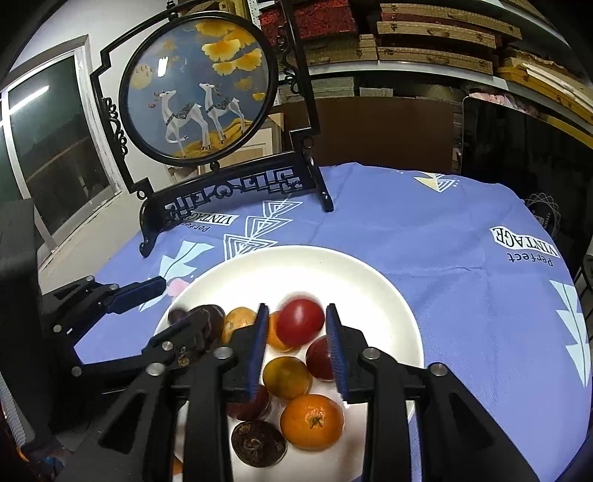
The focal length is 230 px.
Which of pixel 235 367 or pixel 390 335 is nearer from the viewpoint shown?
pixel 235 367

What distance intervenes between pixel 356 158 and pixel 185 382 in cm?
111.3

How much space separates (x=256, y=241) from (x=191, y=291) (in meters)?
0.14

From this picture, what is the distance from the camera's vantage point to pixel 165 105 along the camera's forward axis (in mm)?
295

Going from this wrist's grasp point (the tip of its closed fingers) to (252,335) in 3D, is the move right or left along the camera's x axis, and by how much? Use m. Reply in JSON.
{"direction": "left", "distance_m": 0.020}

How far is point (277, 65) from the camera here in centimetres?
28.4

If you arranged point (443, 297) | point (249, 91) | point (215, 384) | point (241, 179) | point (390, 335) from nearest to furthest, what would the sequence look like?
point (215, 384) < point (390, 335) < point (443, 297) < point (249, 91) < point (241, 179)

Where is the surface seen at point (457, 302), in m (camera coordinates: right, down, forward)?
(0.172, 0.054, 0.198)

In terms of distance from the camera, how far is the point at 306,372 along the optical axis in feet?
0.52

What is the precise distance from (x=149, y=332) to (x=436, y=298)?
354 millimetres

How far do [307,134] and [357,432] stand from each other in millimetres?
422

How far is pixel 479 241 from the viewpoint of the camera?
246 mm

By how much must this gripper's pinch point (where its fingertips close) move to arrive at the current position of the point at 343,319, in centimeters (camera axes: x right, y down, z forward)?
(4.4, 2.9, 8.7)

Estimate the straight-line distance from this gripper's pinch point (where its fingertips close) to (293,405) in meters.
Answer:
0.07

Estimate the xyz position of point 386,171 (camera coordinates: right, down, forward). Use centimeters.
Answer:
(19.9, -18.4, 46.7)

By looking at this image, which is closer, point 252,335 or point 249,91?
point 252,335

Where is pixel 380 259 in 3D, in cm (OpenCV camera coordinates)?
(10.3, 0.9, 27.5)

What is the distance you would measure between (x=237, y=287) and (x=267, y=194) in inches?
9.59

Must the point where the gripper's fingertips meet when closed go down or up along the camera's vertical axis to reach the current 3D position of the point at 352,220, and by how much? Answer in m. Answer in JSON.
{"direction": "up", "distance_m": 0.088}

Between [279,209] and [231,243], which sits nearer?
[231,243]

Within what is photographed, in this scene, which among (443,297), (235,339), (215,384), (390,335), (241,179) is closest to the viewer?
(215,384)

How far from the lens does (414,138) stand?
81.8 cm

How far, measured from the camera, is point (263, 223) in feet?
1.29

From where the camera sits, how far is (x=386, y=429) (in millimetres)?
42

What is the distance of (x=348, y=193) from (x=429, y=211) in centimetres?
15.7

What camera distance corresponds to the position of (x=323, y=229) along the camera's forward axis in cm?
34.7

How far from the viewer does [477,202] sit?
0.32 m
